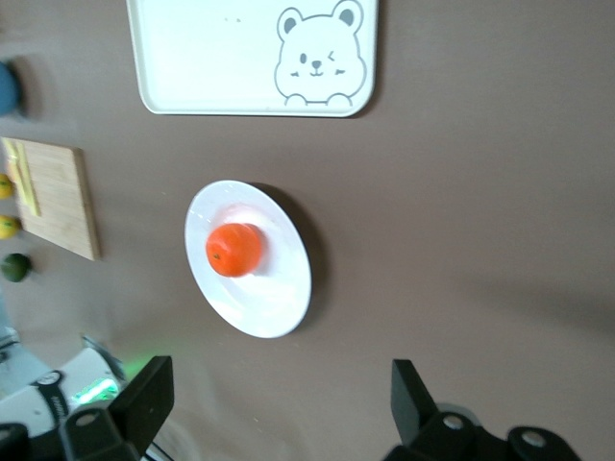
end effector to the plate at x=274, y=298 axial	14.0 in
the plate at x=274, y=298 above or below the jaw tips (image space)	above
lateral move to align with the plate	1.4 in left
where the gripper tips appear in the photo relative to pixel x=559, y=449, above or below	above
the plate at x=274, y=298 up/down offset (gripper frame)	3.0 in down
